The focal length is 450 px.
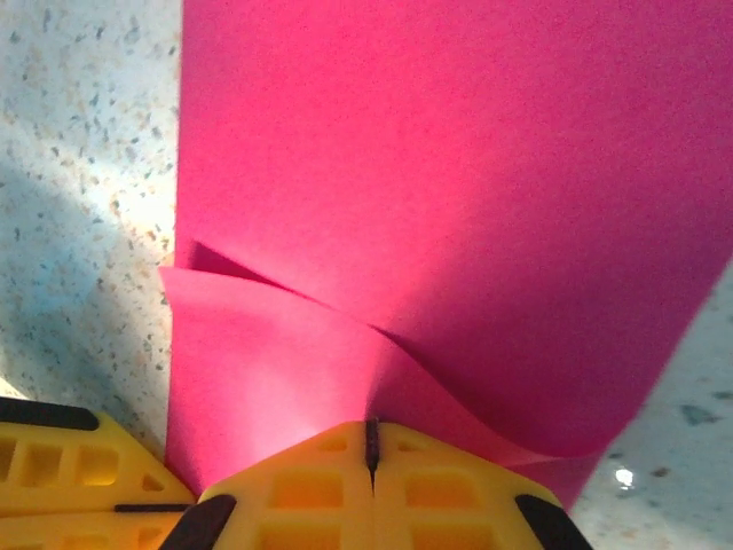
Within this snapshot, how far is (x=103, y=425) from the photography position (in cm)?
12.2

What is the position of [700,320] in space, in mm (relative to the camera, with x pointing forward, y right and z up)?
(63, 47, -6)

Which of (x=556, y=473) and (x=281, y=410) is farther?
(x=281, y=410)

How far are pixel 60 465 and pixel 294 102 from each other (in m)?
0.10

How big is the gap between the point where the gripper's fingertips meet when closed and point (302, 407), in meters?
0.02

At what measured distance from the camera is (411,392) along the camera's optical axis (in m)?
0.09

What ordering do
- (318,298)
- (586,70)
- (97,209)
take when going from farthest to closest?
(97,209) → (318,298) → (586,70)

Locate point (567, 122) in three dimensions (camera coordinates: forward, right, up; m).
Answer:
(0.063, 0.028, 0.022)

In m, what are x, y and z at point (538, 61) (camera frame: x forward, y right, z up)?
(0.063, 0.024, 0.031)

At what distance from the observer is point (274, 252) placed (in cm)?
9.2

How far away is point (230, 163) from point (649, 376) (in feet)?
0.28

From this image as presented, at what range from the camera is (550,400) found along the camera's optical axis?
0.250 feet

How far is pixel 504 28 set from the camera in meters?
0.06

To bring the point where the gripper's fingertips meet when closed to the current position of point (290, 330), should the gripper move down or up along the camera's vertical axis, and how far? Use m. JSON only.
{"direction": "up", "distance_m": 0.024}

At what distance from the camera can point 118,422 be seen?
137 millimetres

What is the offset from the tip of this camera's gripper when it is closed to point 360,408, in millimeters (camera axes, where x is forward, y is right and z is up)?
(1, -3, 8)

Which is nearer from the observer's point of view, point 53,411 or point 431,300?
point 431,300

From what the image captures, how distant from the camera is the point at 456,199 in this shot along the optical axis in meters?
0.07

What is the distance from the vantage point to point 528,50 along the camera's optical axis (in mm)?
63

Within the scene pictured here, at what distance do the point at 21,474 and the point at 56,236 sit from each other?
6.1 cm

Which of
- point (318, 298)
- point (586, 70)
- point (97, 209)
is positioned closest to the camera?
point (586, 70)

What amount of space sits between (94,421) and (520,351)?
0.11 m

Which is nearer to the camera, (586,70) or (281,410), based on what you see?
(586,70)

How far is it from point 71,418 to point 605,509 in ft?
0.42

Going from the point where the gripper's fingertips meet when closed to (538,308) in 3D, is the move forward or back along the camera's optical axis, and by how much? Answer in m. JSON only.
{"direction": "back", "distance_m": 0.020}

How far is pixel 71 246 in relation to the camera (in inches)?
4.79
